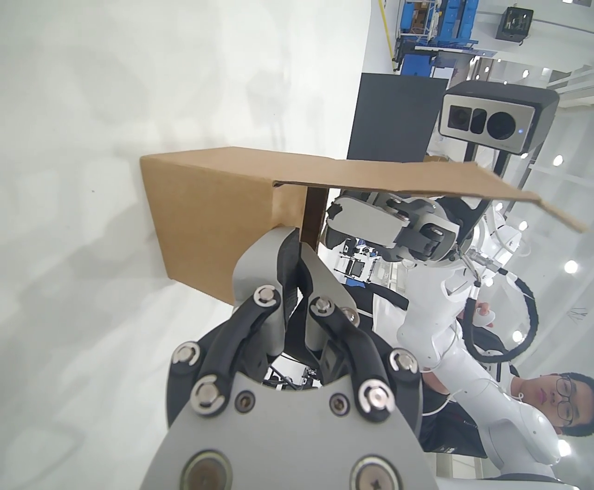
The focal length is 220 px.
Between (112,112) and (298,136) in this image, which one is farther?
(298,136)

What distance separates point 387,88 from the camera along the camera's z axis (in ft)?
2.855

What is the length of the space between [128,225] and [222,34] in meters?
0.135

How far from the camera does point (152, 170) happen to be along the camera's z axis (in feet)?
0.387

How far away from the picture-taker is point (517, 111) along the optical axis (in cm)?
12.4

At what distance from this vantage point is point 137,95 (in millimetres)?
104

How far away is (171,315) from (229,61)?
0.188 meters

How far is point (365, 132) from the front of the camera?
0.964m

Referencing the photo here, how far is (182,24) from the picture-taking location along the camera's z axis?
0.365 feet

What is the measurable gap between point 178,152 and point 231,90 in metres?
0.066

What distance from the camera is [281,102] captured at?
0.724 feet

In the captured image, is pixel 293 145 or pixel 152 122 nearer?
pixel 152 122

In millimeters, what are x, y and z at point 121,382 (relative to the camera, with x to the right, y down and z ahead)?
(-111, 89, 139)

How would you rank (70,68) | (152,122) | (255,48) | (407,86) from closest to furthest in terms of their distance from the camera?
(70,68) < (152,122) < (255,48) < (407,86)

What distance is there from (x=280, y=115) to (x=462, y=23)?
7968mm

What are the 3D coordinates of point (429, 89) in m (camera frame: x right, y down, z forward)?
(0.543, -0.618, 0.822)

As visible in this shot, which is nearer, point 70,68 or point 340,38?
point 70,68

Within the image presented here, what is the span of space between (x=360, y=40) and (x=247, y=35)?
0.361m

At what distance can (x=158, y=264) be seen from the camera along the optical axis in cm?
14.5

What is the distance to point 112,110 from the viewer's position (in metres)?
0.097

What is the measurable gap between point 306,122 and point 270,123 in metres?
0.092

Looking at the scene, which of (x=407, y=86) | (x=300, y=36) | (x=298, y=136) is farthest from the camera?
(x=407, y=86)

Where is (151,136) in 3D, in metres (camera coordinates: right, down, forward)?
(-0.075, -0.061, 0.117)
